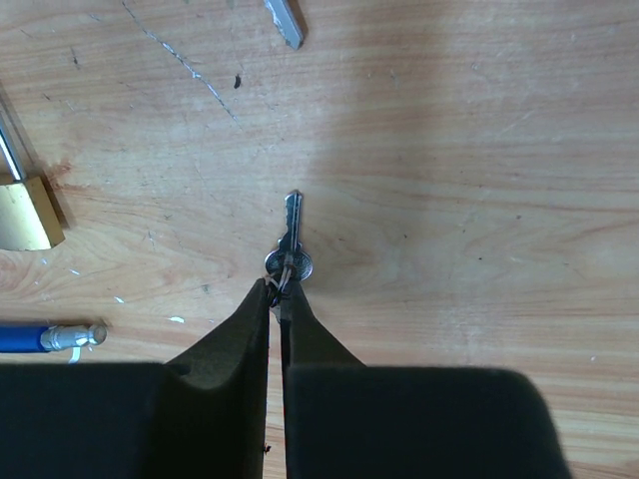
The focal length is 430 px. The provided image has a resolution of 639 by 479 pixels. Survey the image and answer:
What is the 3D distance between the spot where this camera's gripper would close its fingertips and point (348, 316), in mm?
27

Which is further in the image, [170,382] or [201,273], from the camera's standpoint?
[201,273]

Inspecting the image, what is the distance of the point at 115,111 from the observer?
12.7 centimetres

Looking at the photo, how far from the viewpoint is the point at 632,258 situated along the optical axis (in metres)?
0.123

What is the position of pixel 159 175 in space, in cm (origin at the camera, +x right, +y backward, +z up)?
(-5.2, -13.7, 2.1)

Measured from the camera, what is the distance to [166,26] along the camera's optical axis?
111 mm

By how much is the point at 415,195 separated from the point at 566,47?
0.049m

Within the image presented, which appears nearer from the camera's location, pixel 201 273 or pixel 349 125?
pixel 349 125

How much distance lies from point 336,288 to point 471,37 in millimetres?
86

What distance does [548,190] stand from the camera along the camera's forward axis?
117mm

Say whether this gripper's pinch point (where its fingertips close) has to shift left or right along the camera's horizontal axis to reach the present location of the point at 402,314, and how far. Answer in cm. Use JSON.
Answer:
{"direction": "right", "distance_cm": 4.2}

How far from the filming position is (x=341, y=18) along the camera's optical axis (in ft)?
0.336

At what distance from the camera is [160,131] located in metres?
0.128

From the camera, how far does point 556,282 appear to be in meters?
0.132

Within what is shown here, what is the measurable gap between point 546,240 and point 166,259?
0.415ft

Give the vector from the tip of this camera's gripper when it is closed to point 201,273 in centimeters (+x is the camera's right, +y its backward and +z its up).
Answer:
(-3.1, -1.0, 0.6)

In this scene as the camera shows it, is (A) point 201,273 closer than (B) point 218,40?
No

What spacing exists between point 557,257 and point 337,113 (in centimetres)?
7.6

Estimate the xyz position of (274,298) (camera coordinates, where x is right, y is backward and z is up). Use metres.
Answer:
(-0.014, -0.133, -0.018)

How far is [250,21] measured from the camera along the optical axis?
106mm

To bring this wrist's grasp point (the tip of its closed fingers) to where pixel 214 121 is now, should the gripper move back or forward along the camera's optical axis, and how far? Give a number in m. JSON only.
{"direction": "back", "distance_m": 0.025}

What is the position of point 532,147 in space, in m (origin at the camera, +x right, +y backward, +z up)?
(0.054, -0.111, 0.023)

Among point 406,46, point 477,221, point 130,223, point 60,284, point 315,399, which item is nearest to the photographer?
point 315,399

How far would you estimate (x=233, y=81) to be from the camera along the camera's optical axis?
0.379 feet

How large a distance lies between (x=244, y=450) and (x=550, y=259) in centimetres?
10.4

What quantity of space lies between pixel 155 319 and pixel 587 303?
6.23 inches

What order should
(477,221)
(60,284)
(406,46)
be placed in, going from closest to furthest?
(406,46), (477,221), (60,284)
